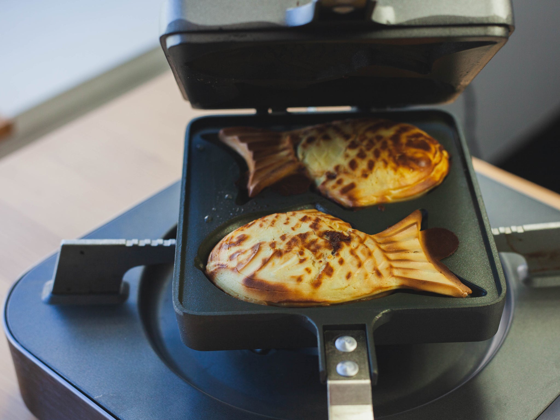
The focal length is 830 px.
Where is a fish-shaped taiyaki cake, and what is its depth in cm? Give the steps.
Location: (327, 261)
Endpoints: (208, 261), (470, 290)
Size in the image = √((470 − 208)² + (290 − 261)²) = 264 px
True size ≈ 13.0 cm
Depth = focal length × true size / size in the image = 830 × 13.0 / 264 = 40.9 cm
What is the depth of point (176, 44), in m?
0.38
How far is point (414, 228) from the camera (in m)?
0.43
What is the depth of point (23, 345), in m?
0.45
